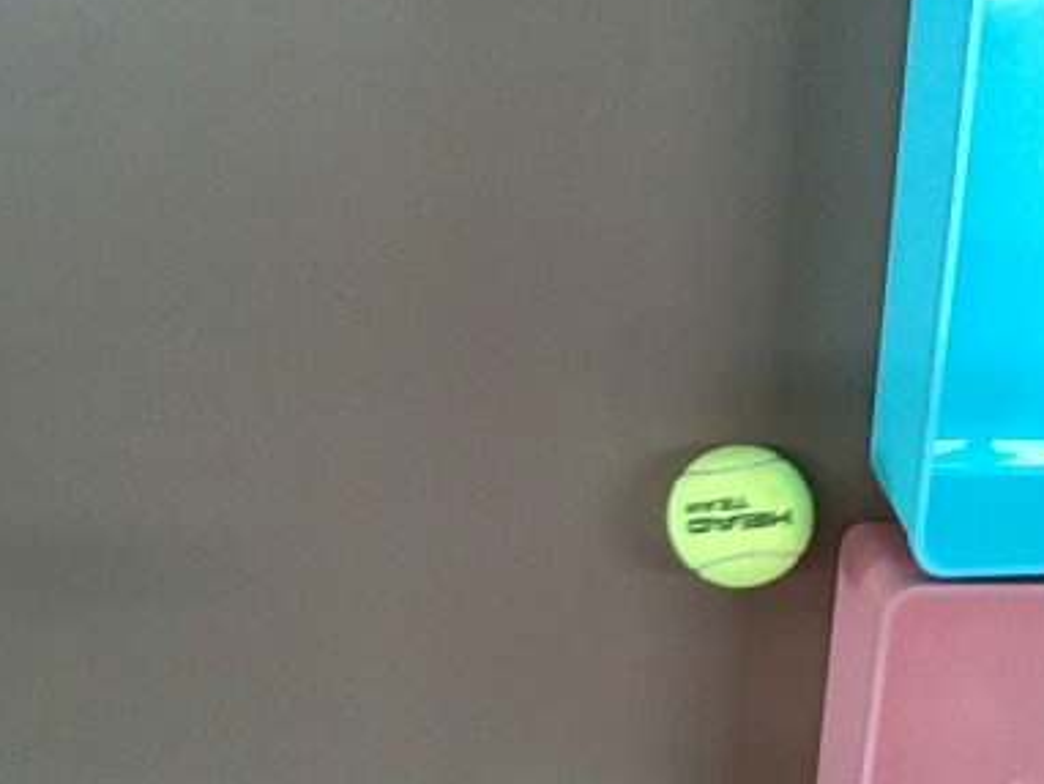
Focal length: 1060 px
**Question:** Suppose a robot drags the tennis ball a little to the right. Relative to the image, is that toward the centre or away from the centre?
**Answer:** Away from the centre

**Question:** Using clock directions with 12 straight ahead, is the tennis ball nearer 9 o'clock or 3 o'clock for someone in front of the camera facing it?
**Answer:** 9 o'clock

